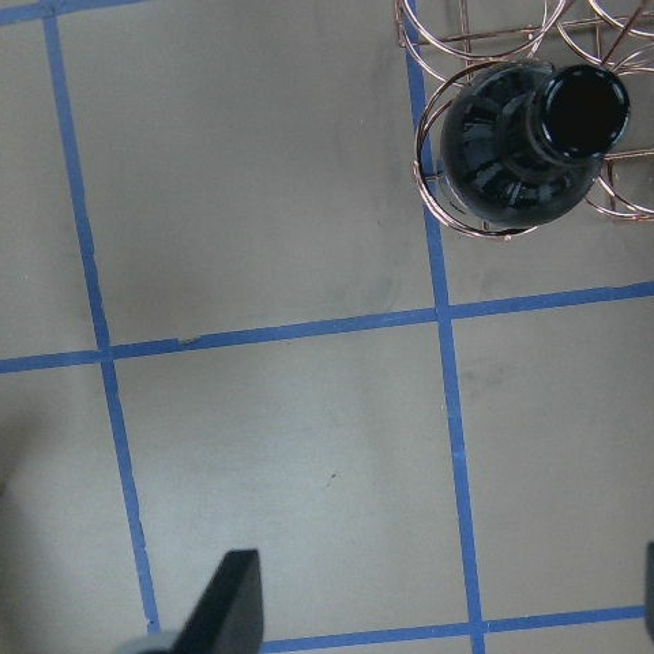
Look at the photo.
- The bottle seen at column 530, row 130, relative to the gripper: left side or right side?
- right
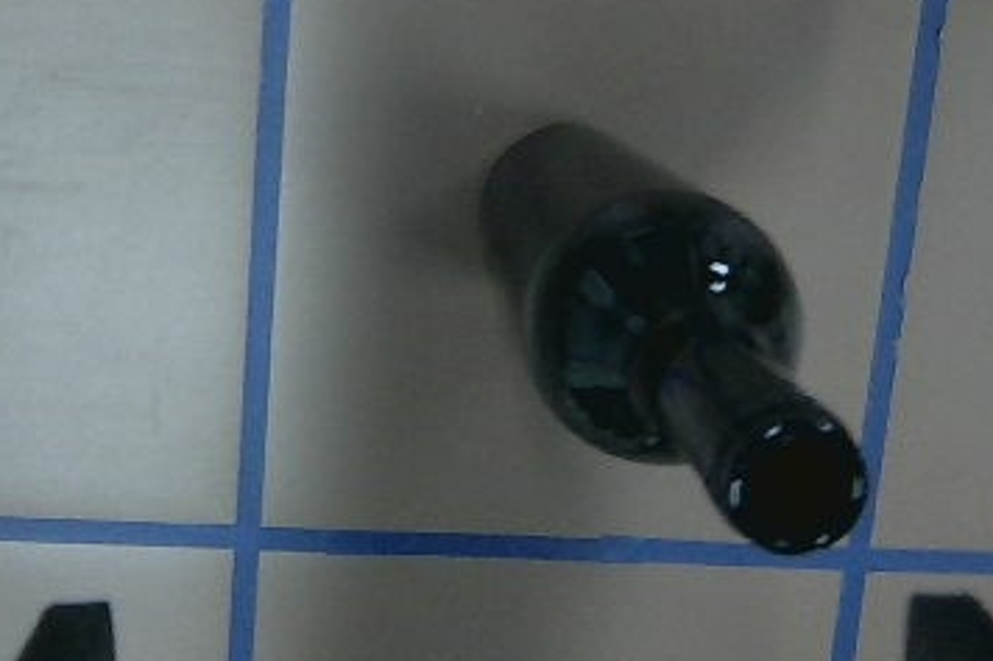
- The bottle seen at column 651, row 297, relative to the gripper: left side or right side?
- right
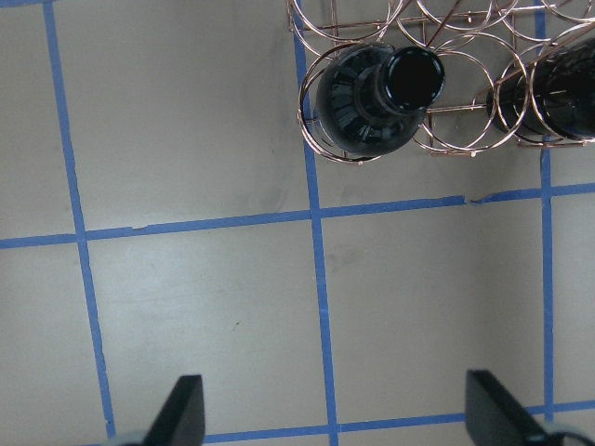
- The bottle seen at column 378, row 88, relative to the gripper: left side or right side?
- right
